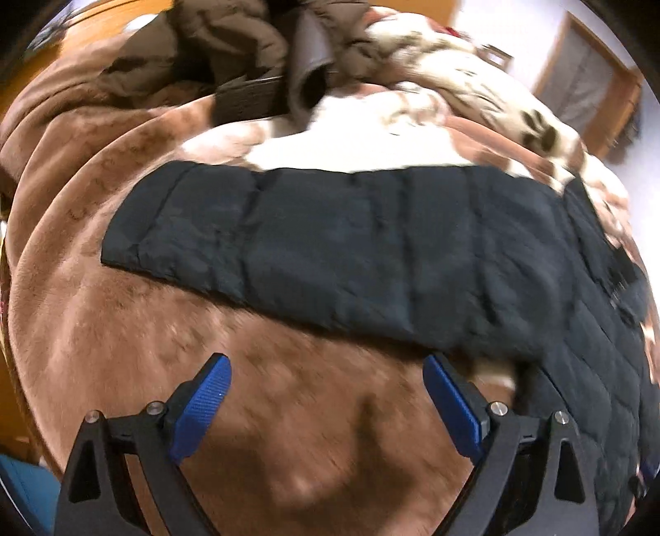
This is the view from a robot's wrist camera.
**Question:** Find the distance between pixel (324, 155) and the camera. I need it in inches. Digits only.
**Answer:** 9.4

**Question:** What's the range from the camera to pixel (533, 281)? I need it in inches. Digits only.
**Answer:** 5.6

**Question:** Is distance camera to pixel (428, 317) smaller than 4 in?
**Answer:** No

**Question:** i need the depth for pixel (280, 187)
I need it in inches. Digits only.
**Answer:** 7.3

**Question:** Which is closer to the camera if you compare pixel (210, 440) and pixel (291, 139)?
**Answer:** pixel (210, 440)

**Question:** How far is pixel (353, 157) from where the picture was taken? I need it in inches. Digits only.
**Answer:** 9.8

